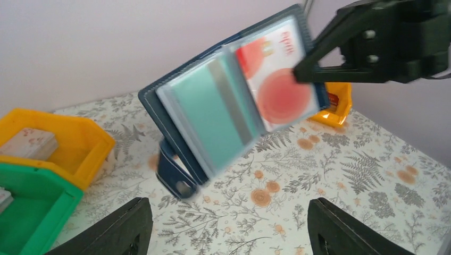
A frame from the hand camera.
> Suppose the red blotch at (278, 79) stays put and the teal card at (210, 114) is blown toward it. Would the teal card at (210, 114) drift to the right in the photo?
(a) yes
(b) no
a
> Seen from the camera, does reaching the red blotch at (278, 79) from its left put the hand between the teal card at (210, 114) and the red blotch at (278, 79)?
(a) yes
(b) no
a
